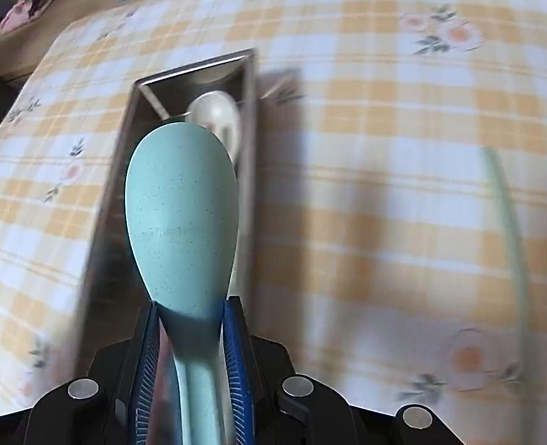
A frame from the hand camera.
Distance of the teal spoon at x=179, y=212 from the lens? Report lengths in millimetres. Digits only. 111
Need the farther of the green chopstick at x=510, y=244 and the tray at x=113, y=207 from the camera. tray
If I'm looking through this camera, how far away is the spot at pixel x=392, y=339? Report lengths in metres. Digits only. 0.183
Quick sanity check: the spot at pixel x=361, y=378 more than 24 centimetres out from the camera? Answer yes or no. no
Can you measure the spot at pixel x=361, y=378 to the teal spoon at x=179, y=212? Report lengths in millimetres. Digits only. 126
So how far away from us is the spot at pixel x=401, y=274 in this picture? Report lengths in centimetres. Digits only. 19.6
